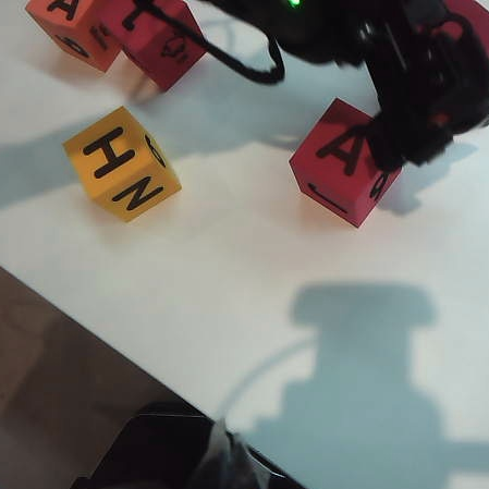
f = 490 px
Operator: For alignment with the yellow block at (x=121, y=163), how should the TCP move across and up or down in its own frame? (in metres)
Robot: Move 0.098 metres to the left and 0.035 metres down.
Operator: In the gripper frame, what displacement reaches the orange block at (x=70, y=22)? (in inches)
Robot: Measured from the fingertips in the gripper's own frame, the orange block at (x=70, y=22) lies 5.9 inches to the left, 1.6 inches up and 13.2 inches forward.
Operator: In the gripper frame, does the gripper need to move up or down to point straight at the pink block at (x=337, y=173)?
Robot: In the gripper frame, pointing straight at the pink block at (x=337, y=173) requires the gripper to move down.
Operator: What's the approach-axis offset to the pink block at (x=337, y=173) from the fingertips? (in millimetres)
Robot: Around 218 millimetres to go.
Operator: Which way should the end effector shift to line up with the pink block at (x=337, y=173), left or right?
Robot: Confirmed: right.
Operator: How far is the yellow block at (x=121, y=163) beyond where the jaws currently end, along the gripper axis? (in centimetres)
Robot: Looks like 24.8 centimetres.
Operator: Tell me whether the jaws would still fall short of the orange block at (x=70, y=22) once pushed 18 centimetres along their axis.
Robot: Yep.
